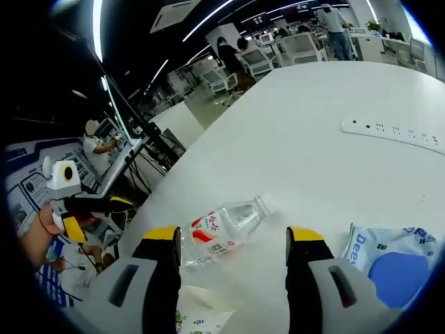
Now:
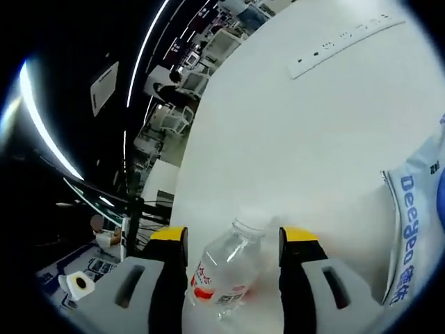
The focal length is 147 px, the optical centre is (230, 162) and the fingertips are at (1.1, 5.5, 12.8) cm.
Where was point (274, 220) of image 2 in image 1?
[277, 213]
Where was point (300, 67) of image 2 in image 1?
[352, 127]
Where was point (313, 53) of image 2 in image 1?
[366, 124]
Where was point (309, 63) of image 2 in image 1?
[360, 130]
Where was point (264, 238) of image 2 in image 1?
[264, 220]
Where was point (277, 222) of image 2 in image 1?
[278, 215]
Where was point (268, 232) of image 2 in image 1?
[269, 218]
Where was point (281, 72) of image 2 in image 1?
[334, 118]
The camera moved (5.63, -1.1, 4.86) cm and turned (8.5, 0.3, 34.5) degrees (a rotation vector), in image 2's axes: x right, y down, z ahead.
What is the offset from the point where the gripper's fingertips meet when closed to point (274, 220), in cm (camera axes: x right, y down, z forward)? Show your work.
In image 1: (277, 213)
Lens distortion: too large to triangulate
Depth by eye ≈ 13.6 cm
Right of the camera ≈ 4.5 cm
Down from the camera ≈ 6.0 cm
From the fingertips = (right, down, depth) - fingertips = (4.5, 6.0, 13.6) - (1.1, 5.5, 12.8) = (3.4, 0.5, 0.8) cm
Between the fingers? maybe
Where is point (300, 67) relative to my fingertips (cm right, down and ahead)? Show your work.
In image 1: (352, 127)
Lens distortion: too large to triangulate
Depth by eye ≈ 17.8 cm
Right of the camera ≈ 11.2 cm
Down from the camera ≈ -15.1 cm
From the fingertips = (right, down, depth) - fingertips = (11.2, -15.1, 17.8) - (1.1, 5.5, 12.8) = (10.1, -20.6, 5.0) cm
Between the fingers? no
